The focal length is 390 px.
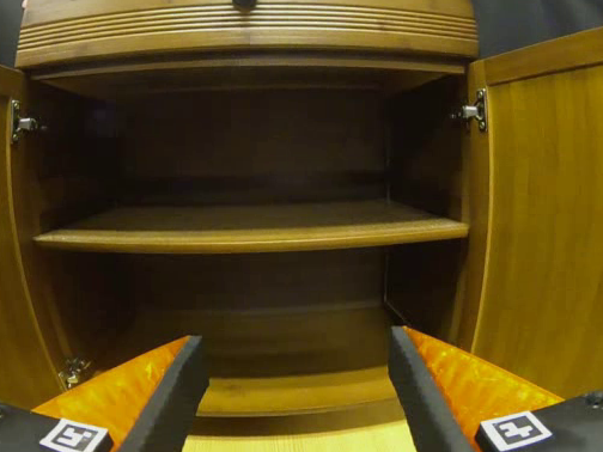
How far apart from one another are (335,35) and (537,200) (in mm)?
305

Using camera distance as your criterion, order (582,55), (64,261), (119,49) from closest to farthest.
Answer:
1. (582,55)
2. (119,49)
3. (64,261)

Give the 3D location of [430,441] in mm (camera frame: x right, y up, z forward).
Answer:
(37, -72, 89)

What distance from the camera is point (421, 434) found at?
3.90 inches

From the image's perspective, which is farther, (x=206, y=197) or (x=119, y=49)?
(x=206, y=197)

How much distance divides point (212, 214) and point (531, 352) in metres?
0.509

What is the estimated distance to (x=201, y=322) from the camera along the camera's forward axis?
825 mm

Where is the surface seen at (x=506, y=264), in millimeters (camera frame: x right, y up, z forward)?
(247, -61, 414)

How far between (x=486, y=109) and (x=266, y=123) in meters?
0.479

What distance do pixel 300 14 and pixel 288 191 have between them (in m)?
0.472

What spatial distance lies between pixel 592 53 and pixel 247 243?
0.424 meters

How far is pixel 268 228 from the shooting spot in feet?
1.624

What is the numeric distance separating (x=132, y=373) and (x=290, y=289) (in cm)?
78.6

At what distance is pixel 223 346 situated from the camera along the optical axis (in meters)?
0.724

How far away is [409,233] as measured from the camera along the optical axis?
0.460 metres

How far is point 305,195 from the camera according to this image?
2.636ft

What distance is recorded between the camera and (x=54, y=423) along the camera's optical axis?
0.233ft

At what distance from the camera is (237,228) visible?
497mm

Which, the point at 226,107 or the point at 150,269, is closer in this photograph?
the point at 226,107

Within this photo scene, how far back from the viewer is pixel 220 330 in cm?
79.2

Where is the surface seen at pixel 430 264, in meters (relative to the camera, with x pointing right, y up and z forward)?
(0.224, -0.082, 0.638)

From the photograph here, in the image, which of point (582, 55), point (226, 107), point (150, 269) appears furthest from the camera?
point (150, 269)

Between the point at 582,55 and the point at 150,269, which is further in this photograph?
the point at 150,269
